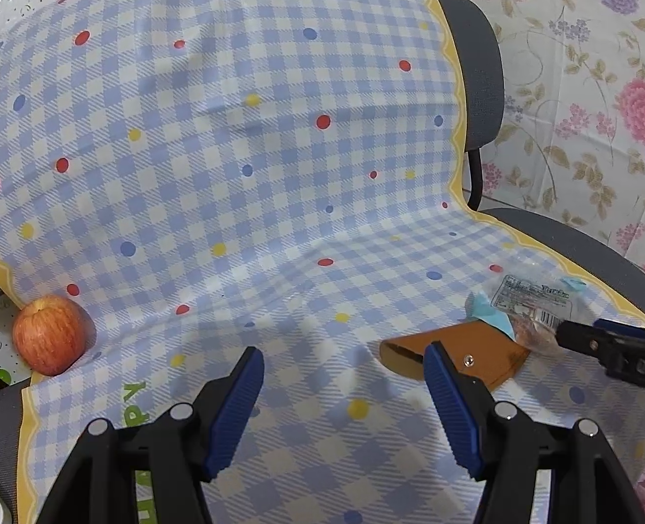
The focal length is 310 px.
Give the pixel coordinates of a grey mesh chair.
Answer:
[587, 244]

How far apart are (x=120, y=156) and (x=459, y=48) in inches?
16.24

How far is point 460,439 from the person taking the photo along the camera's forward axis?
68 mm

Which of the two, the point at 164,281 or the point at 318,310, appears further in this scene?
the point at 164,281

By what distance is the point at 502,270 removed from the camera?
0.273 meters

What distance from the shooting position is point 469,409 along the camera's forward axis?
0.071m

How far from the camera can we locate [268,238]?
0.316 m

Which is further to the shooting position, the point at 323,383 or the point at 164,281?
the point at 164,281

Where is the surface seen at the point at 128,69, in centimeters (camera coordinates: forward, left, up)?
(17.4, 16.0, 15.7)

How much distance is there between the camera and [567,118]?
354 millimetres

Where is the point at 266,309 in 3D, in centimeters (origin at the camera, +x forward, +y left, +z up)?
(25.4, 4.7, -4.0)

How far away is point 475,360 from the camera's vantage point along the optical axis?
0.541ft

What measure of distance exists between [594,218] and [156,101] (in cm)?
65.5

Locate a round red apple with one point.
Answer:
[50,334]

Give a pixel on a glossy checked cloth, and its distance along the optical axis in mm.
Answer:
[225, 150], 253 mm

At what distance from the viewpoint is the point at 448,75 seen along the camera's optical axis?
0.315m

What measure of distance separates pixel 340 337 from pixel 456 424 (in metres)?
0.134

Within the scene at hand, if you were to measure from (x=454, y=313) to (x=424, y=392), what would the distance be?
84mm

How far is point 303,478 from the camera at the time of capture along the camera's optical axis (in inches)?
4.83

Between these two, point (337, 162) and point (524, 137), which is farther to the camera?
point (524, 137)
